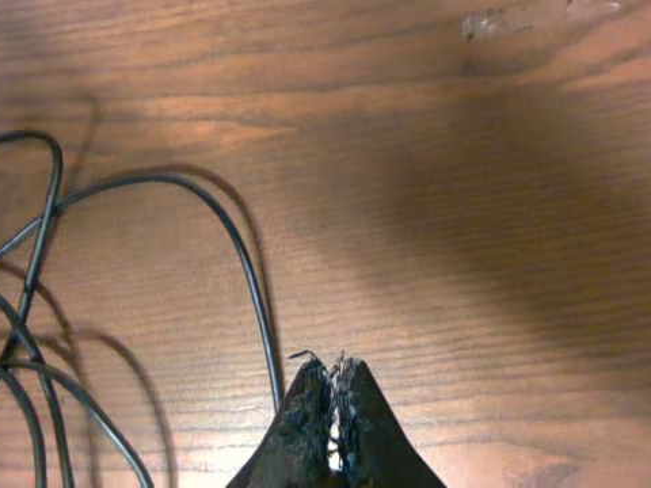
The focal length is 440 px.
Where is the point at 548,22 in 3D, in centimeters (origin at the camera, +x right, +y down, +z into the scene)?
(12.0, -11.9, 23.4)

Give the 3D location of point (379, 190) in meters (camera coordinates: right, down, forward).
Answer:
(0.028, -0.028, 0.228)

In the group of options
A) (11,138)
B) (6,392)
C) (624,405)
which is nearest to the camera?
(624,405)

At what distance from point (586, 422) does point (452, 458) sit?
64mm

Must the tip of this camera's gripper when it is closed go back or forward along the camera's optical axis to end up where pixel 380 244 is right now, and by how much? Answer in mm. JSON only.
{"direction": "forward", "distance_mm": 129}

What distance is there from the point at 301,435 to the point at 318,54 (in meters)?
0.221

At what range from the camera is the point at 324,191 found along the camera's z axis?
0.231m

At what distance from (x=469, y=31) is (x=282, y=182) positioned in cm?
13.0

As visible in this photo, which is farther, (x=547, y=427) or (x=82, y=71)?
(x=82, y=71)

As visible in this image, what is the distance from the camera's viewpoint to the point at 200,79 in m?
0.248

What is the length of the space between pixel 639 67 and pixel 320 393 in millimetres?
249

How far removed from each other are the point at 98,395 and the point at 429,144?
0.215 m

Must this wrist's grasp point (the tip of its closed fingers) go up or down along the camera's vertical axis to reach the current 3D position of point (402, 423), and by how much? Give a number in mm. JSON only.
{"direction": "down", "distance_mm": 51}

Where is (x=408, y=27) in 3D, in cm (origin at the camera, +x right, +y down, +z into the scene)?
(4.6, -11.9, 24.1)

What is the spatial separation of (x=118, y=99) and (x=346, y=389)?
0.237 meters

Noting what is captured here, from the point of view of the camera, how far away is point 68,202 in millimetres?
242

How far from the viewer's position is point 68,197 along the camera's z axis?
24.3cm

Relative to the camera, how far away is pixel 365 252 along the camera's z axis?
0.224 meters

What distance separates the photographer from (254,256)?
0.229 metres

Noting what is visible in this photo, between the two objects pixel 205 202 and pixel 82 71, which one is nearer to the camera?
pixel 205 202

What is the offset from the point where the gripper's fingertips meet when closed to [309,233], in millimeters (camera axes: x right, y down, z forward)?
(-8, -40, 133)

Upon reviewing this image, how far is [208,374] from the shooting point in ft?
0.728

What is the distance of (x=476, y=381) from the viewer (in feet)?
0.687

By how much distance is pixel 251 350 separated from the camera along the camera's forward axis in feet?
0.728

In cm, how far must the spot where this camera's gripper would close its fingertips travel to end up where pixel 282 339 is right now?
12.9

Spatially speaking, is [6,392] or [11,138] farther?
[11,138]

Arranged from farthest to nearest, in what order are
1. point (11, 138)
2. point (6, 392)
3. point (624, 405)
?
point (11, 138)
point (6, 392)
point (624, 405)
